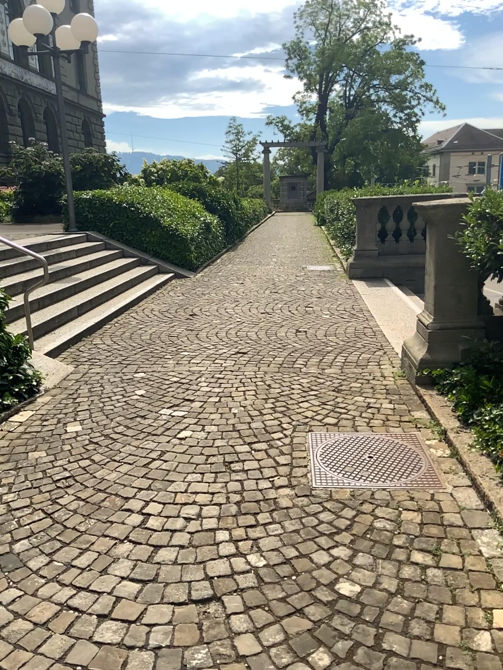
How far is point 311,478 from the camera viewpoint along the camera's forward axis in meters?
2.96

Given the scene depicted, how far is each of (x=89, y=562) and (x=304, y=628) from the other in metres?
0.93

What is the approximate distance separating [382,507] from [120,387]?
2.56 metres

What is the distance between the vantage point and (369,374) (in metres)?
4.53

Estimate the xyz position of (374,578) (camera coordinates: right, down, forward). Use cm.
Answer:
(49, 99, 221)

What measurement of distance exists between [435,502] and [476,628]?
801mm

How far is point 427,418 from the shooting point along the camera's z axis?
12.3 feet

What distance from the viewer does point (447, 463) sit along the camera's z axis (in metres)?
3.11

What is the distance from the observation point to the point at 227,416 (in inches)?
149

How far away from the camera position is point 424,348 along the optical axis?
441 centimetres

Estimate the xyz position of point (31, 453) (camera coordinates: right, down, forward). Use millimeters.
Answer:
(-1324, 758, 3369)

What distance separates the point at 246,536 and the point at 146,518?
0.49 m

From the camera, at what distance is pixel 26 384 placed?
4328 millimetres

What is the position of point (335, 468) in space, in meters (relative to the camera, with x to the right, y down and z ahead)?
(0.47, 0.78, 3.07)

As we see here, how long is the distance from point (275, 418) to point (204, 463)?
724mm

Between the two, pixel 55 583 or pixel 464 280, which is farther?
pixel 464 280

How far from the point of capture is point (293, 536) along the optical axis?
2.48 meters

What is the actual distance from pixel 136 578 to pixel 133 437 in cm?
138

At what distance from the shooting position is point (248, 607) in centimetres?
206
